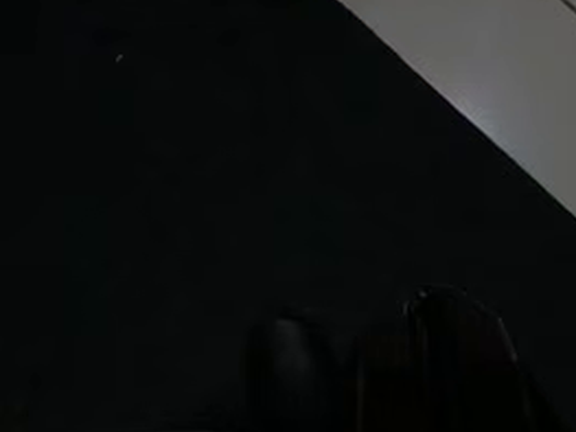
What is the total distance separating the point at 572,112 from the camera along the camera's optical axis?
0.651 m

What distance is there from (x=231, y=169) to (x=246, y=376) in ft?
0.497

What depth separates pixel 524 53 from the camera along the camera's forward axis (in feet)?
2.144

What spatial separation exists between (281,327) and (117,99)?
0.210 meters

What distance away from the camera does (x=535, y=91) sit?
25.72 inches

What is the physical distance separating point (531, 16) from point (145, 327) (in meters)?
0.370

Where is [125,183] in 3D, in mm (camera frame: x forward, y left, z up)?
(672, 120, 25)

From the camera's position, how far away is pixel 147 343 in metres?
0.670

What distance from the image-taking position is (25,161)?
0.679m

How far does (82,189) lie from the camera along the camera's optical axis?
0.675 m

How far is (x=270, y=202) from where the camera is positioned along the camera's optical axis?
66.3 cm

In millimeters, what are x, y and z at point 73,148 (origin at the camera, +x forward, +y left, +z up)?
(676, 160, 52)

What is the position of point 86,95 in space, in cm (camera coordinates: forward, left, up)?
(67.5, 15.1, 9.2)

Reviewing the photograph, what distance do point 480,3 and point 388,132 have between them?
4.76 inches

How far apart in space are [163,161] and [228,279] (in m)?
0.101

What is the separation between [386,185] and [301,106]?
0.087 m

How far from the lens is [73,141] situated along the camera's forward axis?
67.6 cm

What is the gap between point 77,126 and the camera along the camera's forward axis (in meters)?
0.676
